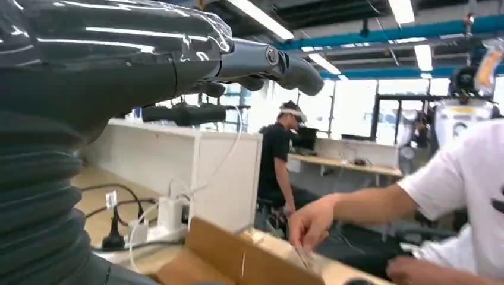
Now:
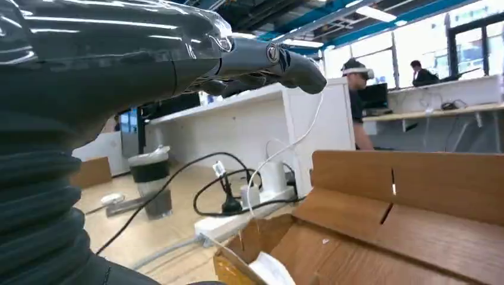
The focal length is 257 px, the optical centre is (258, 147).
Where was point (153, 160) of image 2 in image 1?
hidden
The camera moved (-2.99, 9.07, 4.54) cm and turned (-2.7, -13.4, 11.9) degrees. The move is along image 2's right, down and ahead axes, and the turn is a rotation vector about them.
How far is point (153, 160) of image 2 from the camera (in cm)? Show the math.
Same point in image 1: hidden, so can't triangulate
Depth by eye ≈ 55.2 cm
